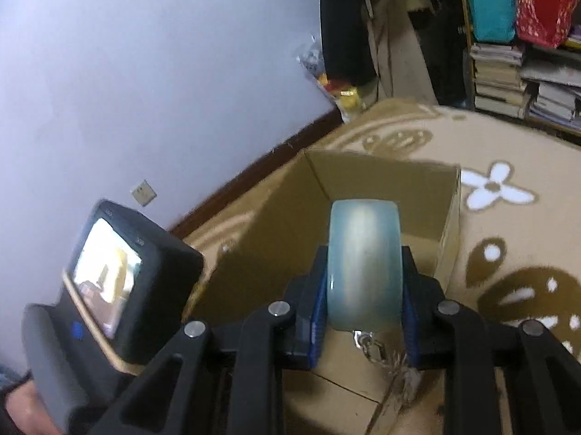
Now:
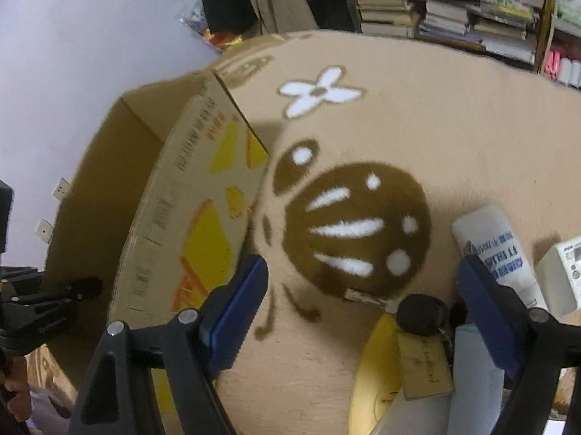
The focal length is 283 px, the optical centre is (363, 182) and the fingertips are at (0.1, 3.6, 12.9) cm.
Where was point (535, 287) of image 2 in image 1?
out of view
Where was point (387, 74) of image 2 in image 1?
[551, 179]
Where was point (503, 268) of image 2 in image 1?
out of view
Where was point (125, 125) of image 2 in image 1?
[303, 182]
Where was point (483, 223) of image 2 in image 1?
out of view
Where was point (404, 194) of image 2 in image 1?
[573, 296]
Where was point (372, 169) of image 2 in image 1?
[551, 273]
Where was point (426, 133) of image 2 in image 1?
out of view
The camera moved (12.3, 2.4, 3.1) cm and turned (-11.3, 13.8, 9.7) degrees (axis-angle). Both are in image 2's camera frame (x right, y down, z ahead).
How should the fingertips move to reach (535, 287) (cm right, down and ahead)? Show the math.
Same point in image 1: out of view, so can't triangulate
Estimated depth ≈ 15.1 cm
Right of the camera ≈ 11.3 cm
Down from the camera ≈ 6.9 cm
Offset = (right, down, depth) − fingertips = (11.3, 6.9, 15.1) − (0.1, 3.6, 12.9) = (11.2, 3.3, 2.2) cm
Would the fingertips close on that exact spot? no
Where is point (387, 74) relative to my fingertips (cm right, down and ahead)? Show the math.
Same point in image 1: (551, 179)
Lens distortion: too large to triangulate
Estimated depth ≈ 30.8 cm
Right of the camera ≈ 2.8 cm
Down from the camera ≈ -12.4 cm
Offset = (right, down, depth) − fingertips = (2.8, -12.4, 30.8) − (0.1, 3.6, 12.9) = (2.7, -16.0, 17.9) cm
Would the fingertips close on that exact spot? no
